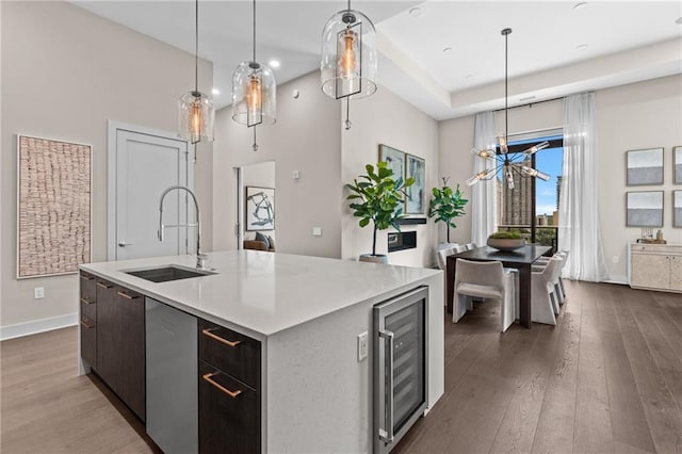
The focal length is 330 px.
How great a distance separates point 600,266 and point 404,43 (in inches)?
201

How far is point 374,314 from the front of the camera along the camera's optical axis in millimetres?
1449

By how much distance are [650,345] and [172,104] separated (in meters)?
5.93

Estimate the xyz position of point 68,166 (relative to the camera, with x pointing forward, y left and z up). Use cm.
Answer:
(354, 294, 65)

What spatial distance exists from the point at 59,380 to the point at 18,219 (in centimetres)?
187

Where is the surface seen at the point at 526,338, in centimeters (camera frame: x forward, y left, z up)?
(315, -179, -107)

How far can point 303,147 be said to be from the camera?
5234mm

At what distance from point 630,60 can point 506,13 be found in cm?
257

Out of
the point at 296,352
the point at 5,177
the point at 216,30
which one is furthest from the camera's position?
the point at 216,30

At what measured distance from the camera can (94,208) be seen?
3.76m

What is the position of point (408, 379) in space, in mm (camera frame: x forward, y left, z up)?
(1716, -354, -800)

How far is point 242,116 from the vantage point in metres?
2.68

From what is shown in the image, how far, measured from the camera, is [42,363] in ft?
8.53

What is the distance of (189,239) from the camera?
4664 millimetres

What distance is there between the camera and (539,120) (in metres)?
6.44

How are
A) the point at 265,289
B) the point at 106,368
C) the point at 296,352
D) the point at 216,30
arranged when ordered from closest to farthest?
the point at 296,352 → the point at 265,289 → the point at 106,368 → the point at 216,30

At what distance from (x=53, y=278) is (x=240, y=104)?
286 centimetres

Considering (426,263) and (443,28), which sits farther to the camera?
(426,263)

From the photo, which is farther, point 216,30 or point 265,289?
point 216,30

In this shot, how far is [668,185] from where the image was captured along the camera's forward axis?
527 cm

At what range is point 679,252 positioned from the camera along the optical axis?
495cm

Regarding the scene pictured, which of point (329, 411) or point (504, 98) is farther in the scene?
point (504, 98)

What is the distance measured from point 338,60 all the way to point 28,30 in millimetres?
3471
